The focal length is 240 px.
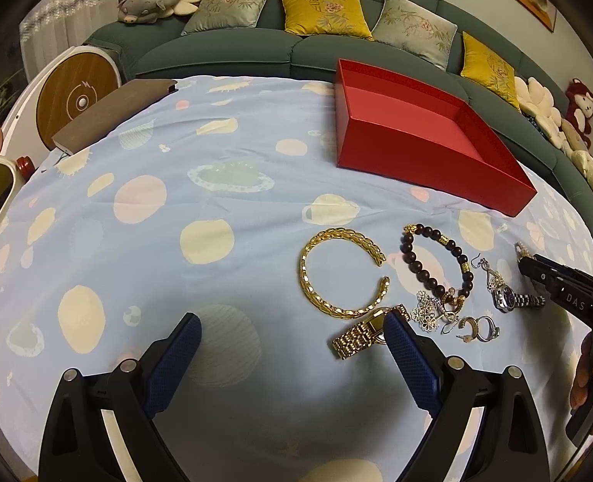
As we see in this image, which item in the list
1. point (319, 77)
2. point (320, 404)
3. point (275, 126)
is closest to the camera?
point (320, 404)

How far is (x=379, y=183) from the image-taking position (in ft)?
0.64

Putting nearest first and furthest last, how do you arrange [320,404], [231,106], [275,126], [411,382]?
[411,382]
[320,404]
[275,126]
[231,106]

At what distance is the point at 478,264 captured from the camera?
0.518ft

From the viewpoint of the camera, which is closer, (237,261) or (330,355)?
(330,355)

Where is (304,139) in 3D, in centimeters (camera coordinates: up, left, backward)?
(10.1, -0.8, -22.2)

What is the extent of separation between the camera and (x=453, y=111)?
0.32 m

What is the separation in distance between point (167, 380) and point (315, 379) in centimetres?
7.3

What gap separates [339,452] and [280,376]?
2.16 inches

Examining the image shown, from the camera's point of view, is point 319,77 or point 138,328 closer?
point 138,328

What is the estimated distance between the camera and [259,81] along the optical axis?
30.9 cm

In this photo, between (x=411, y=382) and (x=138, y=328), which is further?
(x=138, y=328)

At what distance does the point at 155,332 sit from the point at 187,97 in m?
0.31

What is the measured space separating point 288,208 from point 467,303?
15.0 cm

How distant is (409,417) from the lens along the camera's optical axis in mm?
96

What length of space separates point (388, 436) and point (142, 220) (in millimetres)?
213

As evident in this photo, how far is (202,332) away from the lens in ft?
0.38

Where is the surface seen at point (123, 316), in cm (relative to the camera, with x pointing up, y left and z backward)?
(-4.5, 10.5, -11.2)

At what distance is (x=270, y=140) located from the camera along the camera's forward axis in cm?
21.6

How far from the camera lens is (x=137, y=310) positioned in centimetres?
11.5

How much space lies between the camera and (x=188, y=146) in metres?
0.20

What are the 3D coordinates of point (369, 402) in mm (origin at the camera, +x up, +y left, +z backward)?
(-85, -39, -102)

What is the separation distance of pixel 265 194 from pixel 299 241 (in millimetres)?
47
